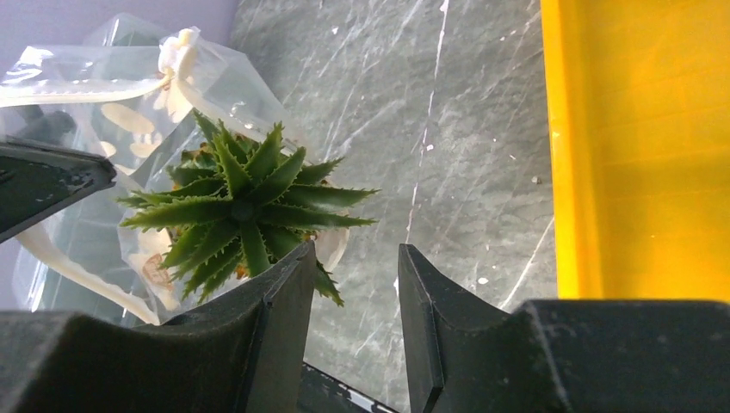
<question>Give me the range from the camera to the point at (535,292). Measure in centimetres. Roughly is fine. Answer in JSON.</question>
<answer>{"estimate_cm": 29}</answer>
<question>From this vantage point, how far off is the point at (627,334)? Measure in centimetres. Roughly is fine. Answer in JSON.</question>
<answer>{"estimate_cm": 3}</answer>
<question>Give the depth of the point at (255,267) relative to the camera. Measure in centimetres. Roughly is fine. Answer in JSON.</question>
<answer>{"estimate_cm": 16}</answer>
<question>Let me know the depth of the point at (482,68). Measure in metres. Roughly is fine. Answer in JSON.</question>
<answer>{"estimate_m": 0.36}</answer>
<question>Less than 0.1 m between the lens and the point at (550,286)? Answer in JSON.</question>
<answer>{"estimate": false}</answer>
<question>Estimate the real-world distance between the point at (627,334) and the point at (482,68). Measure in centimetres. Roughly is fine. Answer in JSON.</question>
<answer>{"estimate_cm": 37}</answer>
